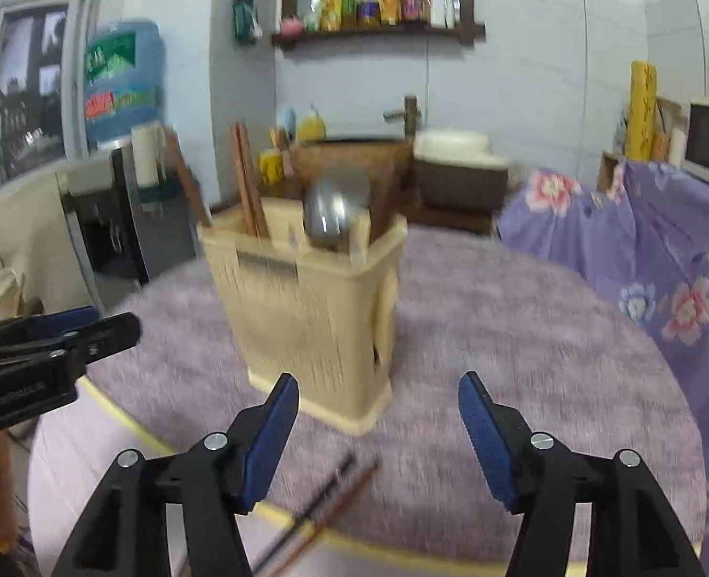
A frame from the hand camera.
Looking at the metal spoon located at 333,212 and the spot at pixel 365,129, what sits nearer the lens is the metal spoon located at 333,212.
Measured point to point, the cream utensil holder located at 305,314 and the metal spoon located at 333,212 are 7.3 cm apart.
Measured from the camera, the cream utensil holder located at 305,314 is 19.7 cm away.
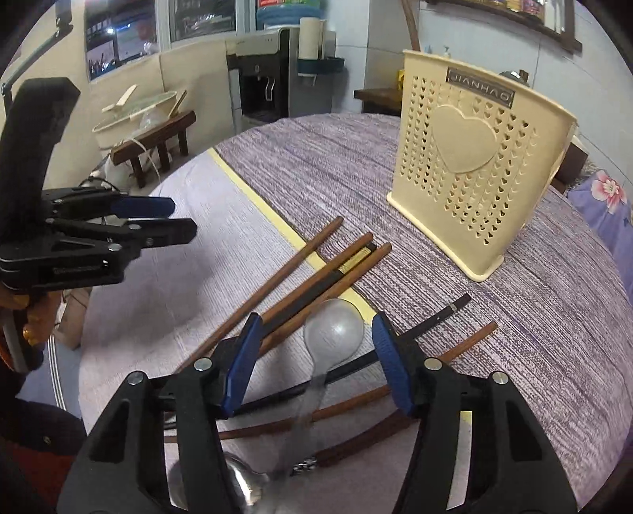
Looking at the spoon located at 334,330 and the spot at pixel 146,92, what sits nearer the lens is the spoon located at 334,330.
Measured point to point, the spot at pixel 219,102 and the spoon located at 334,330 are 112.9 cm apart.
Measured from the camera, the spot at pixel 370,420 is 11.1 cm away.
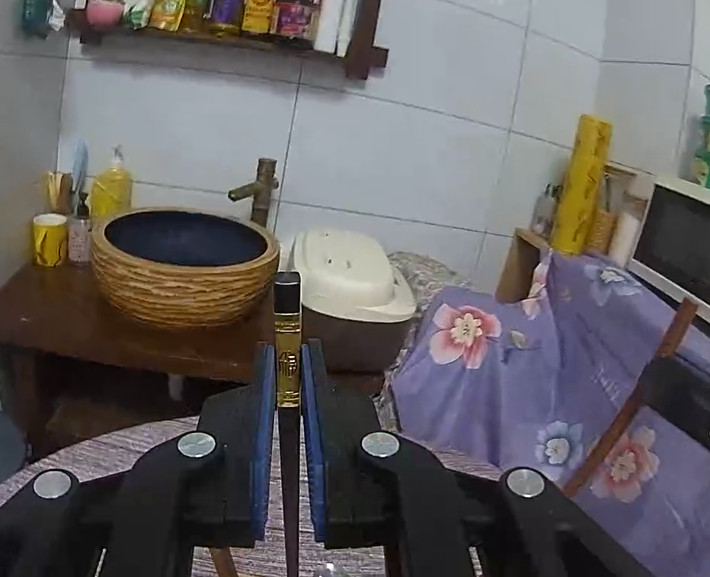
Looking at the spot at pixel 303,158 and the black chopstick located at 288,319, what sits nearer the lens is the black chopstick located at 288,319.
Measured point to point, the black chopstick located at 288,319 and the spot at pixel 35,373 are 87.4 cm apart.
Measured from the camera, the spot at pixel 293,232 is 119.6 cm away.
